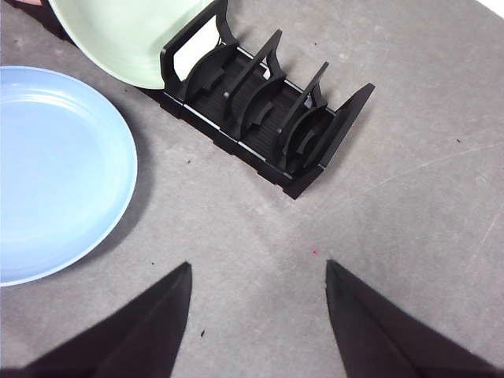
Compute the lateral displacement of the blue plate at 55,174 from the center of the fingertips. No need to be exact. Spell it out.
Left: eighteen centimetres
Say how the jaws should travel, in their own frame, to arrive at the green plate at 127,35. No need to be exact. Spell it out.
Left: thirteen centimetres, up: eight centimetres and forward: twenty-seven centimetres
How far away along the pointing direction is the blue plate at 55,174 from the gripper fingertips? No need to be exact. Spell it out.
Twenty centimetres
